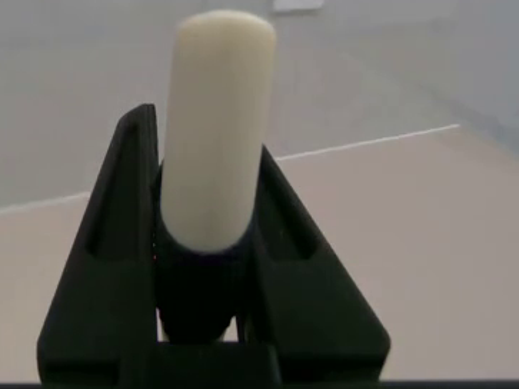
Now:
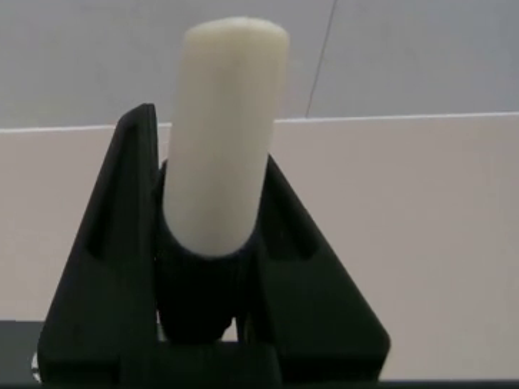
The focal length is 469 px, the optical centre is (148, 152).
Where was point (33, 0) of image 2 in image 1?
out of view
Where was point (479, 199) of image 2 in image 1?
[322, 220]
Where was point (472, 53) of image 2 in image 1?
[299, 107]
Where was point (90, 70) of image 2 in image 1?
out of view
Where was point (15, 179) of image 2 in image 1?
out of view
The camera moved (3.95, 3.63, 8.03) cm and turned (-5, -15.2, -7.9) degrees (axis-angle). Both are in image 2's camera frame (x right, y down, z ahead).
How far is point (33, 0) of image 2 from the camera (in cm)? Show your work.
Match in image 1: out of view, so can't triangulate
Depth ≈ 51.9 cm
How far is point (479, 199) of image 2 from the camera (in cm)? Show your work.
Match in image 1: (322, 220)
Lens distortion: small
Corrected for the turn = (322, 220) rotated by (5, 15.2, 7.9) degrees = (469, 221)
Parallax in y = 221 − 199 = 22 px
Pixels from centre = 221 − 152 = 69 px
Depth = (focal length × move down − pixels from centre × move ahead) / parallax = (469 × 3.63 − 69 × 8.03) / 22 = (1702.47 − 554.07) / 22 = 1148.4 / 22 = 52.2 cm
